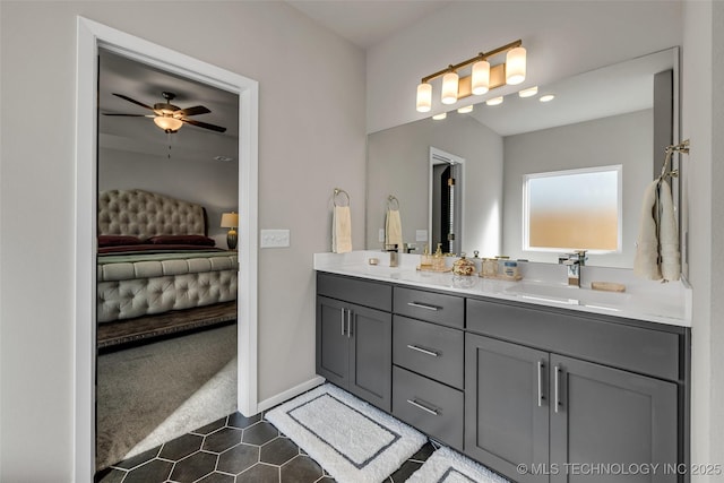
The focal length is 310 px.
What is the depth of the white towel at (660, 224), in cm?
117.8
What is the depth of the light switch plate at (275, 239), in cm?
206.4
